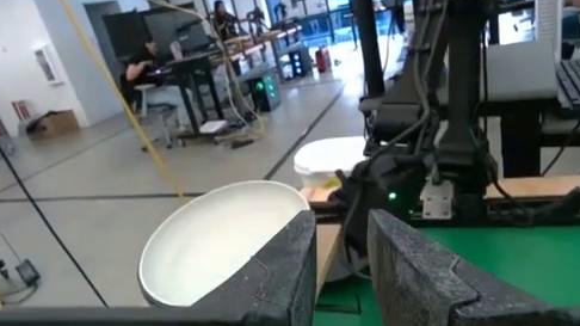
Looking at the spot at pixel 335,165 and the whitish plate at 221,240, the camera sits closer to the whitish plate at 221,240.
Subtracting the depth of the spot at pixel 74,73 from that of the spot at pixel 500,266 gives -5.5 m.
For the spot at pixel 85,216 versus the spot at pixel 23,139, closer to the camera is the spot at pixel 85,216.
